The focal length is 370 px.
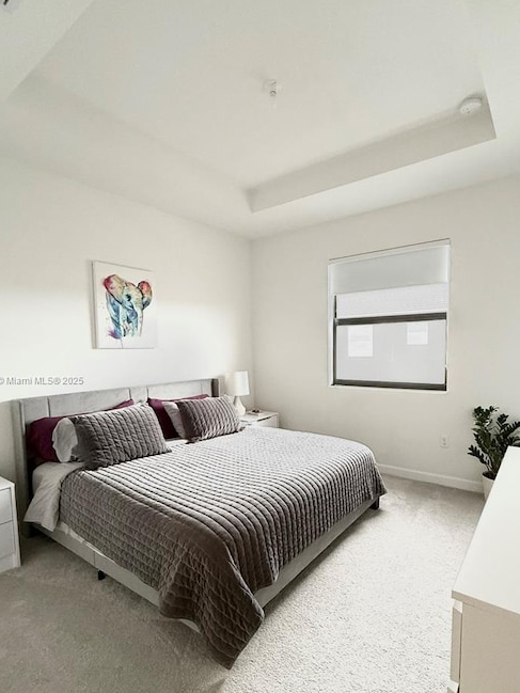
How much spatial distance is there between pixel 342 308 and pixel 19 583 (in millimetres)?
3434

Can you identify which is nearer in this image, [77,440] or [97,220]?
[77,440]

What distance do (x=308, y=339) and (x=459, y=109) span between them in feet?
7.71

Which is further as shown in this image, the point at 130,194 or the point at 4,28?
the point at 130,194

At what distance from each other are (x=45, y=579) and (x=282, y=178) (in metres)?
3.45

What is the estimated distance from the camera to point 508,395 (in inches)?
114

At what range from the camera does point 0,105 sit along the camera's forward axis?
2.28 m

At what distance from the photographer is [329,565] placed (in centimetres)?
213

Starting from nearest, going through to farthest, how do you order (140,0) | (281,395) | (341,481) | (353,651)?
(353,651), (140,0), (341,481), (281,395)

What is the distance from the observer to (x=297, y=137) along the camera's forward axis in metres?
2.81

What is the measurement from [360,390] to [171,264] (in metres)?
2.25

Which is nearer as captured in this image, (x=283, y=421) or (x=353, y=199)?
(x=353, y=199)

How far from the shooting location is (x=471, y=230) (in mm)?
3105

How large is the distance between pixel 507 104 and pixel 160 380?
322 cm

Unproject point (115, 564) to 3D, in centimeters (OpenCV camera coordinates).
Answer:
(-76, 116, 194)

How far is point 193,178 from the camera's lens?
3.19m

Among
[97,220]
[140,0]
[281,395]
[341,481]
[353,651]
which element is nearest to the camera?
[353,651]

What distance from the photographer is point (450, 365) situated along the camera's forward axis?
10.5 ft

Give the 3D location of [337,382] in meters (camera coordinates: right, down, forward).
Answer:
(0.87, 0.42, 4.04)

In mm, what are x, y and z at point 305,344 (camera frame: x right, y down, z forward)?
(527, -4, 4169)

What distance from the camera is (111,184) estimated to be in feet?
10.5

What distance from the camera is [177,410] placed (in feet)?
10.5

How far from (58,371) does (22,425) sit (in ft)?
1.61
